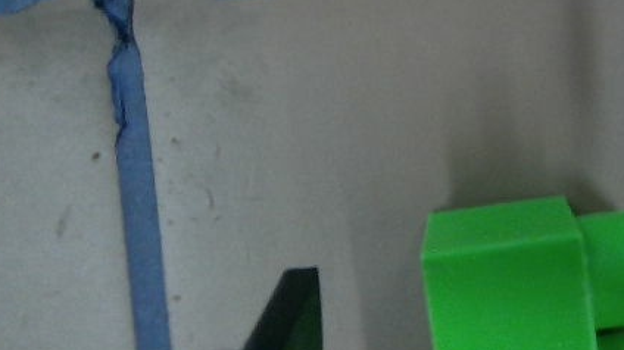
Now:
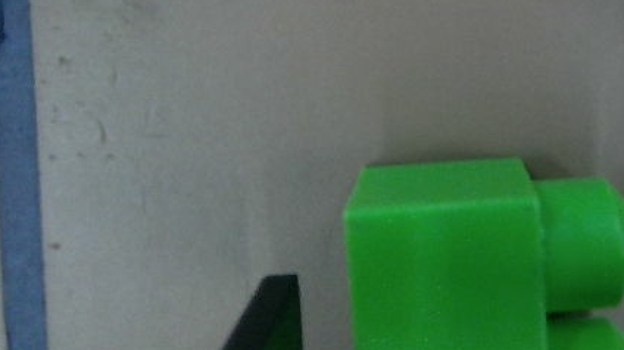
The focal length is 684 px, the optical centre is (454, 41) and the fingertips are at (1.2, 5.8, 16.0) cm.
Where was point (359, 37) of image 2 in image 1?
[419, 102]
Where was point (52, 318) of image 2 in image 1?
out of view
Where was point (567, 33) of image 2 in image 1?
[595, 84]
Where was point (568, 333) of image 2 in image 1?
[617, 346]
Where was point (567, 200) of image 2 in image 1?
[606, 232]
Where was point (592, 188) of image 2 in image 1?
out of view
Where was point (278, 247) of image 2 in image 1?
[363, 287]
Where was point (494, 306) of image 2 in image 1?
[550, 327]
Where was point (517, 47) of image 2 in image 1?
[554, 100]
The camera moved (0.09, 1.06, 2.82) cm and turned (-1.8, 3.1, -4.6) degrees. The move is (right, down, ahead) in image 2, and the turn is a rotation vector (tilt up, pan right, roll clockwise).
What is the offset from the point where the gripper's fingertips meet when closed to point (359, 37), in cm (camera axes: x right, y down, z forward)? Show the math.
In image 1: (419, 102)
Lens distortion: small
Without the rotation = (419, 102) rotated by (1.8, -3.1, 4.6) degrees = (378, 76)
Parallax in y = 76 - 37 = 39 px
Pixels from centre = 76 - 41 = 35 px
Depth = (focal length × move down - pixels from centre × move ahead) / parallax = (684 × 1.06 - 35 × 2.82) / 39 = (725.04 - 98.7) / 39 = 626.34 / 39 = 16.1 cm
Right of the camera = (x - centre x) × depth / focal length = (359 - 454) × 16.1 / 684 = -2.2 cm
Down from the camera = (y - centre y) × depth / focal length = (37 - 41) × 16.1 / 684 = -0.1 cm
Offset = (right, down, depth) - fingertips = (-2.2, -0.1, 16.1) - (1.2, 5.8, 16.0) = (-3.4, -5.9, 0.1) cm
Would closing now pinch that exact spot? no
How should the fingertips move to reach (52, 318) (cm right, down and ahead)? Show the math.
In image 1: out of view, so can't triangulate
Depth ≈ 16.5 cm
Right of the camera = (x - centre x) × depth / focal length = (52 - 454) × 16.5 / 684 = -9.7 cm
Down from the camera = (y - centre y) × depth / focal length = (318 - 41) × 16.5 / 684 = 6.7 cm
Offset = (right, down, depth) - fingertips = (-9.7, 6.7, 16.5) - (1.2, 5.8, 16.0) = (-10.9, 0.9, 0.5) cm
Would closing now pinch that exact spot? no
